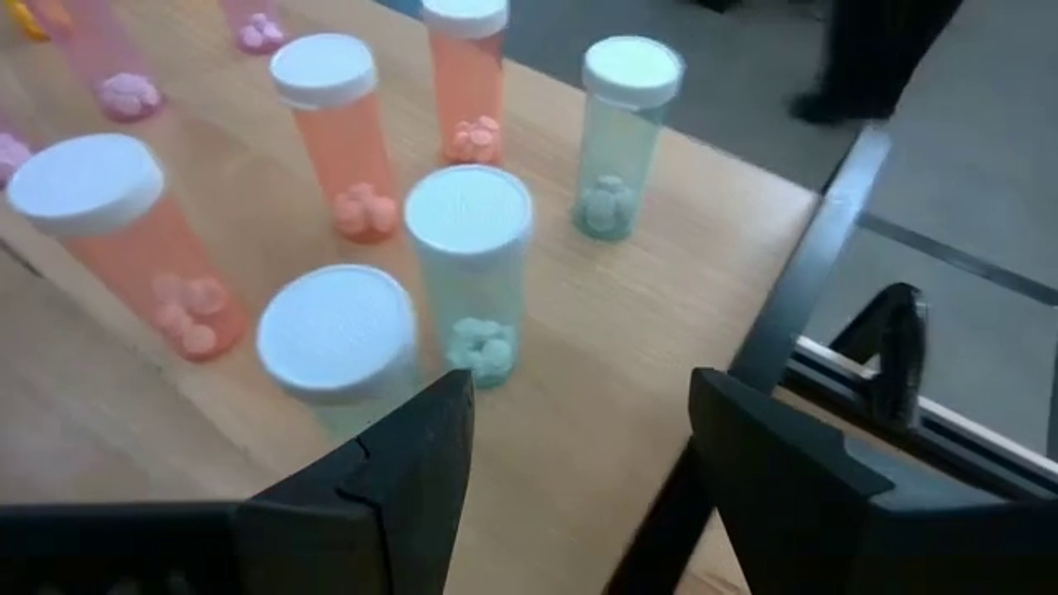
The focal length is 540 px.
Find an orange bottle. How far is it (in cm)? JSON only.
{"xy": [86, 189], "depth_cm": 11.0}
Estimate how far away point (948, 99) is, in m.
2.010
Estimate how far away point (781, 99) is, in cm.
196.4
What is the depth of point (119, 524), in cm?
3.5
